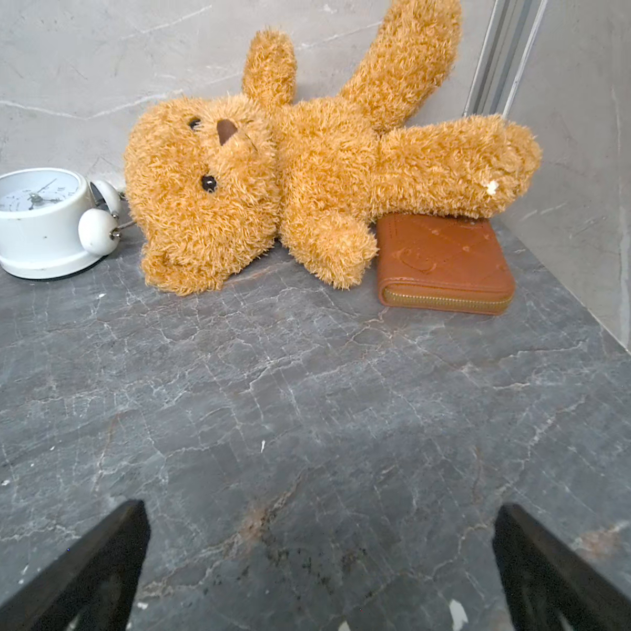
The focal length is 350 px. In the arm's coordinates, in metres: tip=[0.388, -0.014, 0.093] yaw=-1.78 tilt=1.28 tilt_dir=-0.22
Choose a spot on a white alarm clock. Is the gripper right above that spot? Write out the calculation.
White alarm clock: at (51, 231)
Spot straight below the gripper: (320, 594)
Gap right in the picture ≈ -0.201 m
Gap up in the picture ≈ 0.191 m
Picture right, in the arm's axes = (cos(yaw), sin(yaw)) = (cos(-1.78), sin(-1.78)) = (-0.208, -0.978)
Picture up, in the arm's axes = (-sin(yaw), cos(yaw)) = (0.978, -0.208)
Move = gap right × picture right + gap up × picture up = -0.201 × (-0.208, -0.978) + 0.191 × (0.978, -0.208) = (0.229, 0.157) m
New position = tip + move = (0.388, -0.014) + (0.229, 0.157) = (0.617, 0.143) m
Length of the move = √(0.229² + 0.157²) = 0.278 m
Lined up (within 0.02 m)? 0.278 ≥ 0.02, so no
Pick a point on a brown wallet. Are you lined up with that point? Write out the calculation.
Brown wallet: at (444, 268)
Spot straight below the gripper: (320, 594)
Gap right in the picture ≈ 0.091 m
Gap up in the picture ≈ 0.188 m
Picture right, in the arm's axes = (cos(yaw), sin(yaw)) = (cos(-1.78), sin(-1.78)) = (-0.208, -0.978)
Picture up, in the arm's axes = (-sin(yaw), cos(yaw)) = (0.978, -0.208)
Move = gap right × picture right + gap up × picture up = 0.091 × (-0.208, -0.978) + 0.188 × (0.978, -0.208) = (0.165, -0.128) m
New position = tip + move = (0.388, -0.014) + (0.165, -0.128) = (0.553, -0.142) m
Length of the move = √(0.165² + (-0.128)²) = 0.209 m
Lined up (within 0.02 m)? 0.209 ≥ 0.02, so no
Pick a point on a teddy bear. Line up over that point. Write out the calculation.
Teddy bear: at (247, 169)
Spot straight below the gripper: (320, 594)
Gap right in the picture ≈ -0.056 m
Gap up in the picture ≈ 0.206 m
Picture right, in the arm's axes = (cos(yaw), sin(yaw)) = (cos(-1.78), sin(-1.78)) = (-0.208, -0.978)
Picture up, in the arm's axes = (-sin(yaw), cos(yaw)) = (0.978, -0.208)
Move = gap right × picture right + gap up × picture up = -0.056 × (-0.208, -0.978) + 0.206 × (0.978, -0.208) = (0.213, 0.012) m
New position = tip + move = (0.388, -0.014) + (0.213, 0.012) = (0.601, -0.002) m
Length of the move = √(0.213² + 0.012²) = 0.213 m
Lined up already (within 0.02 m)? 0.213 ≥ 0.02, so no
